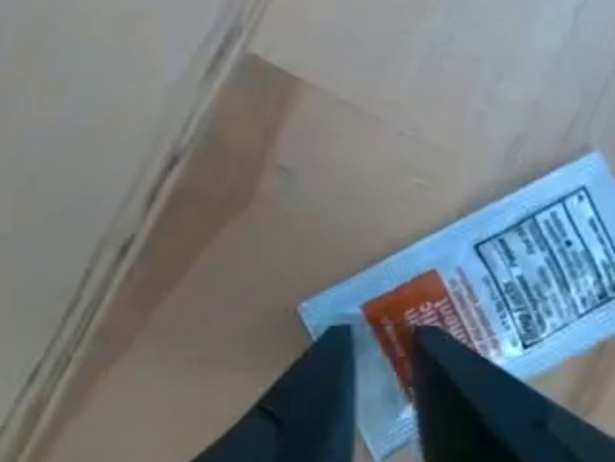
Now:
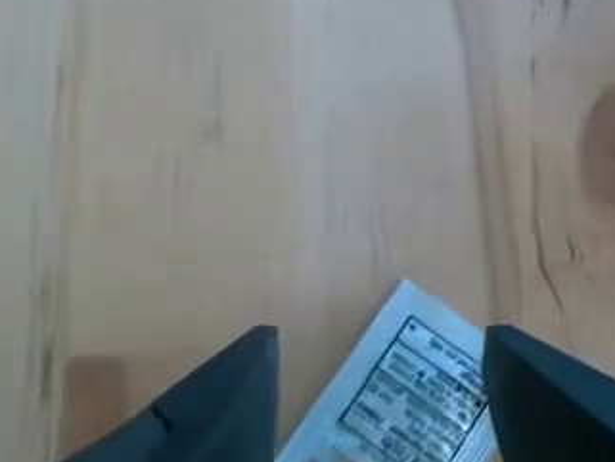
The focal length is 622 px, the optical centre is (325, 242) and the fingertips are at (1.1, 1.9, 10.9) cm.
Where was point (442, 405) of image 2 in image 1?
[572, 281]
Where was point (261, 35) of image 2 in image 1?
out of view
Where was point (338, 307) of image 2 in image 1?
[519, 149]
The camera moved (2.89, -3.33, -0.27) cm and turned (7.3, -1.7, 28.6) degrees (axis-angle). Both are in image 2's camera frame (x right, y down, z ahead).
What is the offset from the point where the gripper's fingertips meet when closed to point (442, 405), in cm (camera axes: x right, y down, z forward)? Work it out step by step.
Match in image 1: (572, 281)
Lens distortion: small
Corrected for the turn = (572, 281) rotated by (-7.3, 1.7, -28.6) degrees = (602, 229)
Parallax in y = 229 − 405 = -176 px
Pixels from centre = 229 − 242 = -13 px
Depth = (focal length × move down − pixels from centre × move ahead) / parallax = (622 × (-3.33) − (-13) × (-0.27)) / (-176) = (-2071.26 − 3.51) / (-176) = -2074.77 / (-176) = 11.8 cm
Right of the camera = (x − centre x) × depth / focal length = (442 − 325) × 11.8 / 622 = 2.2 cm
Down from the camera = (y − centre y) × depth / focal length = (405 − 242) × 11.8 / 622 = 3.1 cm
From the fingertips = (right, down, depth) − fingertips = (2.2, 3.1, 11.8) − (1.1, 1.9, 10.9) = (1.1, 1.2, 0.9) cm
Is that point where the fingertips would close? maybe
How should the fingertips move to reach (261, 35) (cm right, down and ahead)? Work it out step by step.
Match in image 1: out of view, so can't triangulate
Depth ≈ 13.1 cm
Right of the camera = (x − centre x) × depth / focal length = (261 − 325) × 13.1 / 622 = -1.3 cm
Down from the camera = (y − centre y) × depth / focal length = (35 − 242) × 13.1 / 622 = -4.4 cm
From the fingertips = (right, down, depth) − fingertips = (-1.3, -4.4, 13.1) − (1.1, 1.9, 10.9) = (-2.4, -6.3, 2.2) cm
Is that point where the fingertips would close? no
